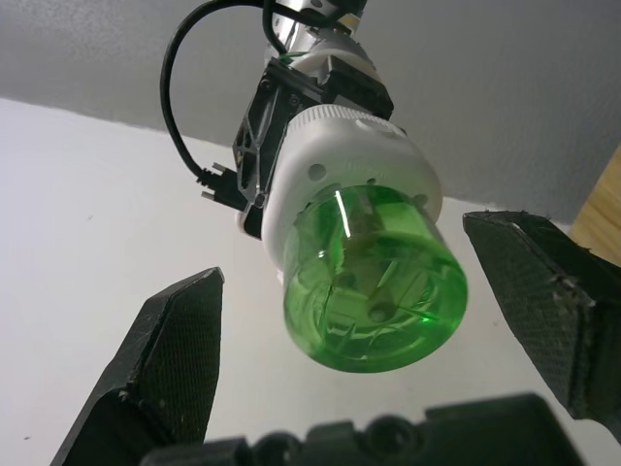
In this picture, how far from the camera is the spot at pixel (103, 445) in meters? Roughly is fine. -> 0.06 meters
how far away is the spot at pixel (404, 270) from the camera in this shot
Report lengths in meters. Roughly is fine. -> 0.10 meters
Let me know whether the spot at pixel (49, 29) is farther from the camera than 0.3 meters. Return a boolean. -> True
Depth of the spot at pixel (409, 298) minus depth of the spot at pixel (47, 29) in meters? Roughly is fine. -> -0.51 meters
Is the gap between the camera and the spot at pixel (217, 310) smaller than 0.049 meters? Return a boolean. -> False
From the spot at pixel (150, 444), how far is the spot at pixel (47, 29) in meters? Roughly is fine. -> 0.77 meters
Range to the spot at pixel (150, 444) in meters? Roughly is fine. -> 0.07 meters
